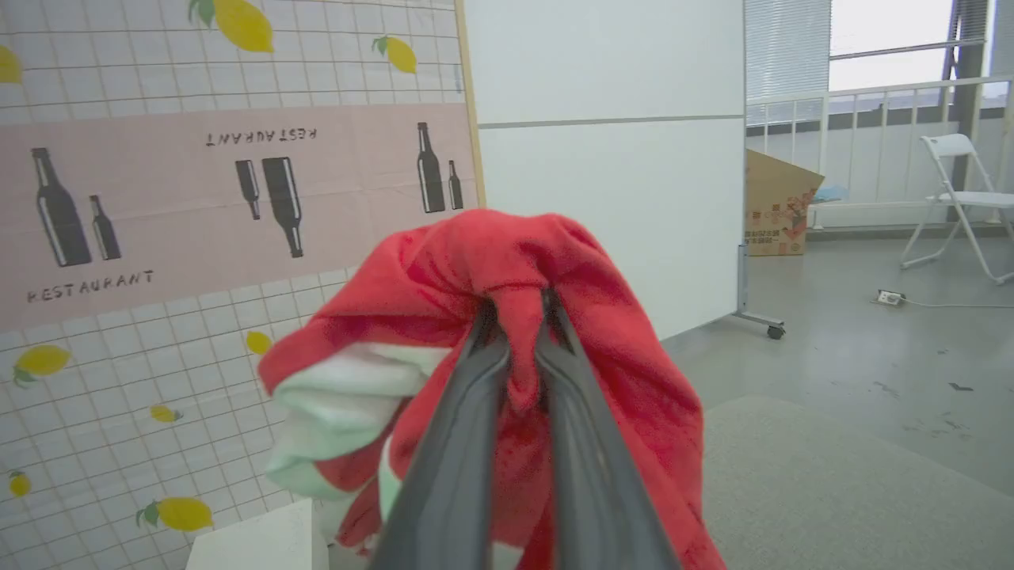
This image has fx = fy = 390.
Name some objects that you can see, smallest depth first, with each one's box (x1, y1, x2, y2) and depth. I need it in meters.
- white box: [186, 499, 329, 570]; 0.696 m
- whiteboard: [462, 0, 745, 338]; 1.152 m
- cardboard box: [744, 150, 824, 256]; 2.403 m

